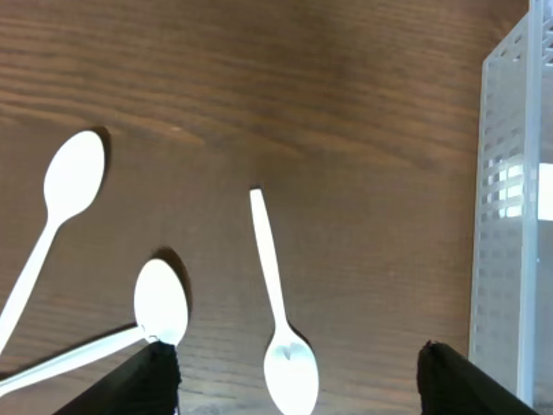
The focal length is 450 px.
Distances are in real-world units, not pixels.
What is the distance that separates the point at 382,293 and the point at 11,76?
0.32 meters

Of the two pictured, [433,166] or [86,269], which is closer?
[86,269]

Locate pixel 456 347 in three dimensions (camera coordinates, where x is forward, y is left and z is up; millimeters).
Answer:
(329, -136, -106)

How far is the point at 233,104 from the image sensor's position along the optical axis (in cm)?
34.1

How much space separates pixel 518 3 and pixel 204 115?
0.915 feet

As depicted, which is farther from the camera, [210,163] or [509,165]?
[210,163]

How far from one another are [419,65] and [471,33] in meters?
0.05

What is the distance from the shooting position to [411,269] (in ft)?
1.10

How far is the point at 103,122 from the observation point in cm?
33.4

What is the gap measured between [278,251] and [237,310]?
0.170ft

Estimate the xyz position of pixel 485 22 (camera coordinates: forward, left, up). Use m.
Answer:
(0.361, -0.174, 0.154)

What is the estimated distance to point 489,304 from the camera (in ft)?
1.00

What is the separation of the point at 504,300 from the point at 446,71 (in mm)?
185

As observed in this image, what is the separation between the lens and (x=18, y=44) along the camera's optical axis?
1.107ft

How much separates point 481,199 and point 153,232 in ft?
0.81

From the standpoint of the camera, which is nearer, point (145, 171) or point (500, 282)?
point (500, 282)

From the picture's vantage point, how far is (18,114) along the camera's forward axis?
33.1cm

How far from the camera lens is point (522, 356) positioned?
0.24 m

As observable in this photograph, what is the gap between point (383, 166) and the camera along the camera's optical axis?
342 millimetres

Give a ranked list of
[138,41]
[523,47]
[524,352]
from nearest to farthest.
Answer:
[524,352] < [523,47] < [138,41]

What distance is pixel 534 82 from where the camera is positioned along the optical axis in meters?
0.26

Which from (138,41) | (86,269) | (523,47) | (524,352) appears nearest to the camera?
(524,352)

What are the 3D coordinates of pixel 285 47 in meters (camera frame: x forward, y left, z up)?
(0.349, -0.007, 0.125)
